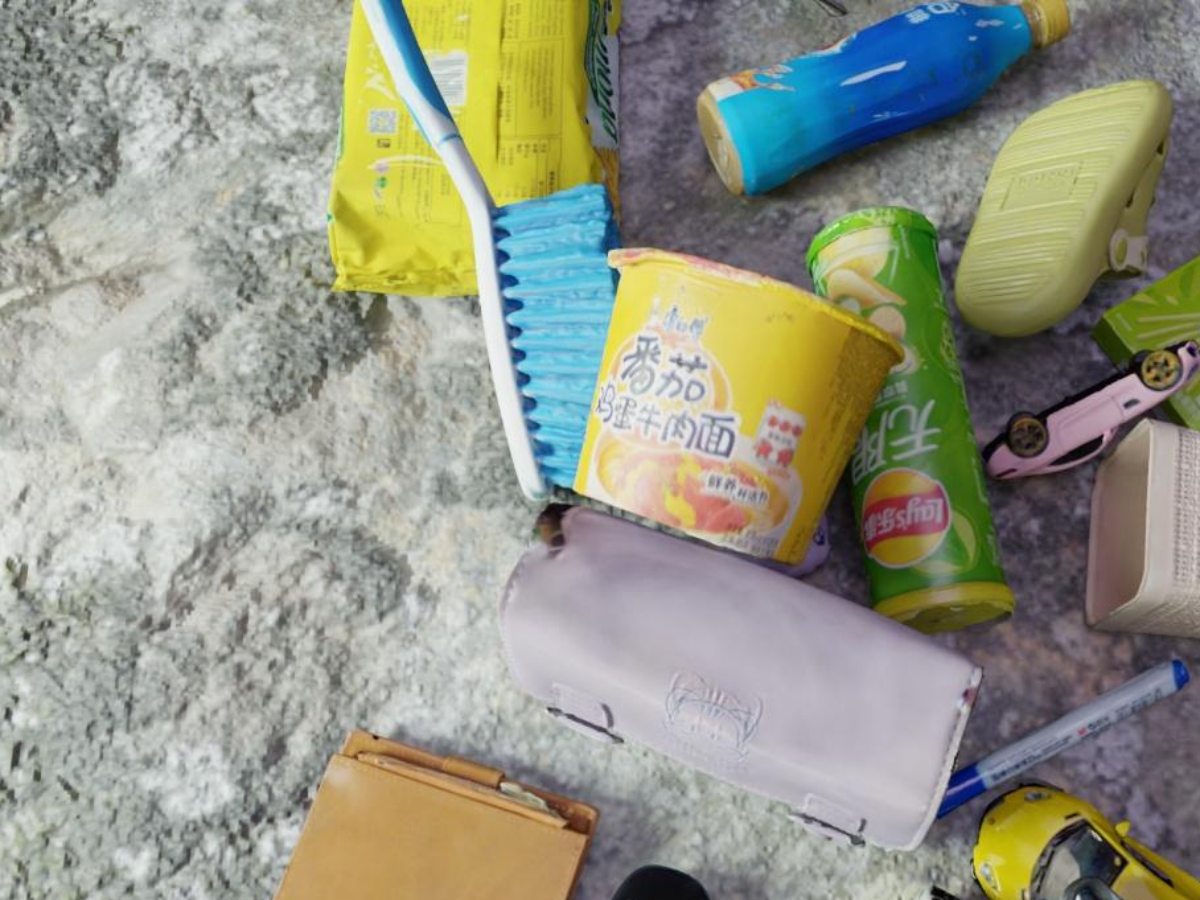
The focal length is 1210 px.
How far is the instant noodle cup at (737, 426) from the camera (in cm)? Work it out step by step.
Edge pixels: (609, 264), (902, 360)
Actual size across the line of sight ≈ 14.0 cm
Apparent size = sqrt((902 - 609)^2 + (360 - 264)^2) = 308 px
Distance from the camera = focal length * actual size / apparent size = 1210 * 14.0 / 308 = 55.0 cm
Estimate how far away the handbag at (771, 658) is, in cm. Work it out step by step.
Edge pixels: (505, 581), (952, 768)
Actual size across the line of sight ≈ 21.6 cm
Apparent size = sqrt((952 - 505)^2 + (768 - 581)^2) = 485 px
Distance from the camera = focal length * actual size / apparent size = 1210 * 21.6 / 485 = 53.9 cm
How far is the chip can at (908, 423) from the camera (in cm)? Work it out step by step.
Edge pixels: (863, 209), (952, 631)
Actual size across the line of sight ≈ 22.0 cm
Apparent size = sqrt((952 - 863)^2 + (631 - 209)^2) = 431 px
Distance from the camera = focal length * actual size / apparent size = 1210 * 22.0 / 431 = 61.8 cm
